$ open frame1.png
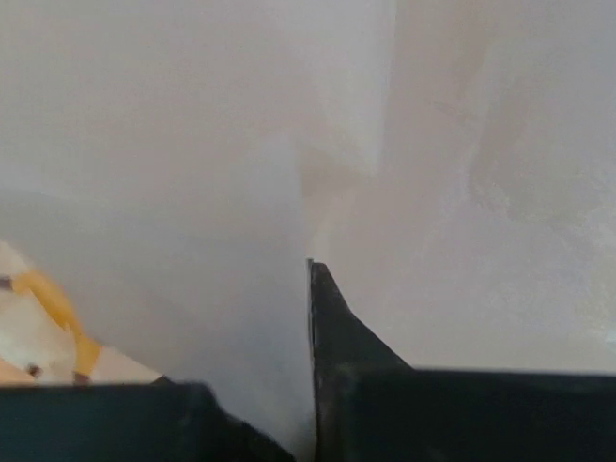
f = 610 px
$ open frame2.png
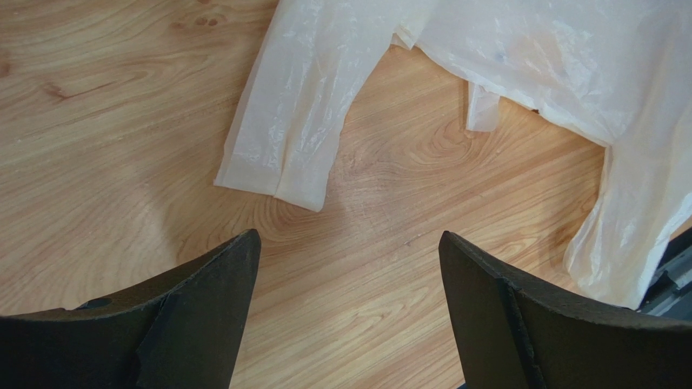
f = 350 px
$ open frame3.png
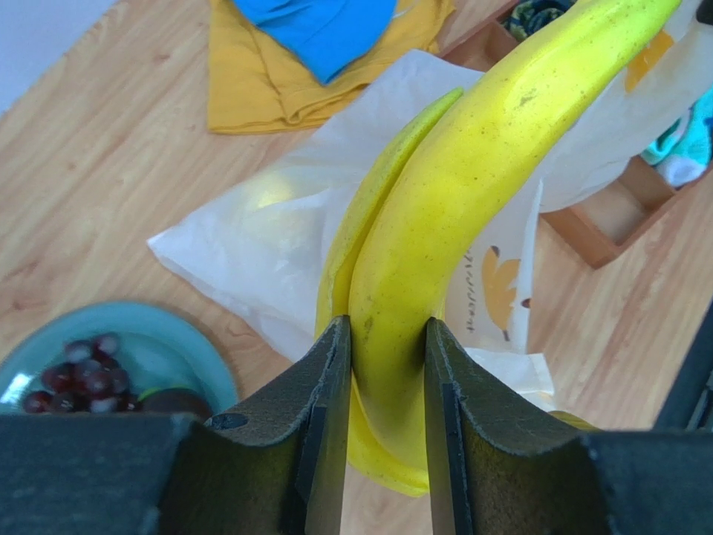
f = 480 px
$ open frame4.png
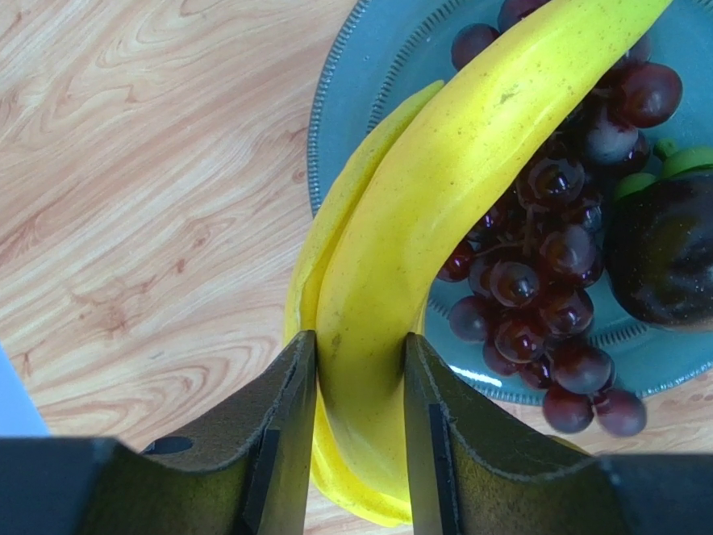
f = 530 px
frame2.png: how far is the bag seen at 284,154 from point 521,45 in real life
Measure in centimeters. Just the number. 17.4
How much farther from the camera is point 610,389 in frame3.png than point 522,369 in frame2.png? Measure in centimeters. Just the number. 34.9
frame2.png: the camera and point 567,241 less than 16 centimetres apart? no
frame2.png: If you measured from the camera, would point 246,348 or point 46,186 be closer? point 46,186
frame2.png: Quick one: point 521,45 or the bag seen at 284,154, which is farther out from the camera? point 521,45
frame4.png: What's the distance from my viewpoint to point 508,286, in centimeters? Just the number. 19.1
